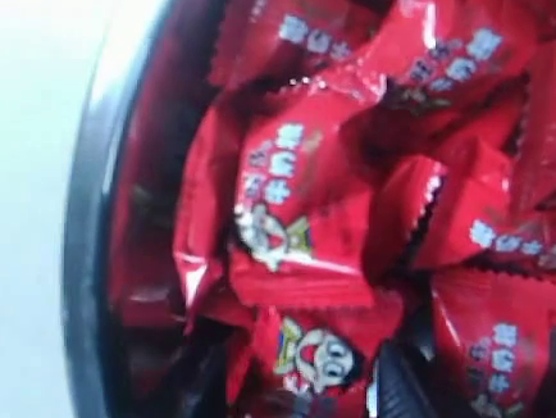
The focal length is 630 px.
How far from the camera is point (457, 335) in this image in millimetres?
118

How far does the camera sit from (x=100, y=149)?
0.11 metres

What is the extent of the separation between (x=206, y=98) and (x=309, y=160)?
0.03 metres

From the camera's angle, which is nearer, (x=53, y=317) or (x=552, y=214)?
(x=552, y=214)

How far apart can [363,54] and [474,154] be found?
27mm

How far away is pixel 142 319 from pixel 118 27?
57mm

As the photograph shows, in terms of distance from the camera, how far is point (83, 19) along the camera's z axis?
0.14m

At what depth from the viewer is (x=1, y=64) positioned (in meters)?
0.15

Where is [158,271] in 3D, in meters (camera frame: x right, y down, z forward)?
(-0.024, 0.012, 0.127)

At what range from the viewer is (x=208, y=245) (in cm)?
11.6

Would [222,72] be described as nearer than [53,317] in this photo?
Yes

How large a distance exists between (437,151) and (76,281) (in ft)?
0.23

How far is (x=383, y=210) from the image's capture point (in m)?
0.12

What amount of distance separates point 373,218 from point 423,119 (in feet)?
0.07

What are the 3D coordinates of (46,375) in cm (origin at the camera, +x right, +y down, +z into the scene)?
(-6.0, 4.3, 16.7)

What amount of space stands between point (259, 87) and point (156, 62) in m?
0.02

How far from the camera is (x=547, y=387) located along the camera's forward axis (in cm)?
12.2

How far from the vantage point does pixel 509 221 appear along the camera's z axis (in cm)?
11.0

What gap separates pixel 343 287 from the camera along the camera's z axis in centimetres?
10.3

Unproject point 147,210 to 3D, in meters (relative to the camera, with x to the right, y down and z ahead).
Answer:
(-0.025, 0.000, 0.121)
